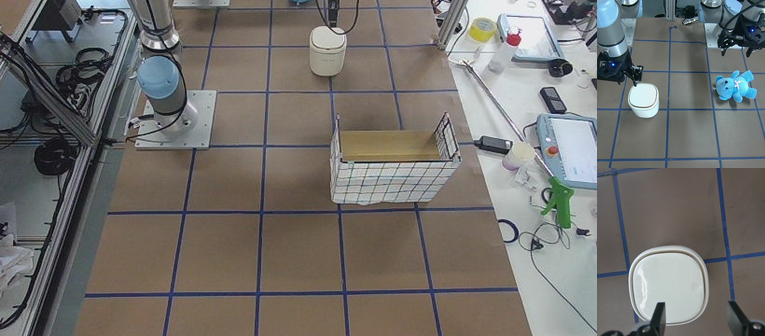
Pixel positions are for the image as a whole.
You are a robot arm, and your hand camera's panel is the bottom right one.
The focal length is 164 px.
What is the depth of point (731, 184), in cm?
38.1
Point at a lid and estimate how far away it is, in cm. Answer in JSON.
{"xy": [668, 286], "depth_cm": 26.6}
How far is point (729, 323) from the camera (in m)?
0.14
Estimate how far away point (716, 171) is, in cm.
37.9
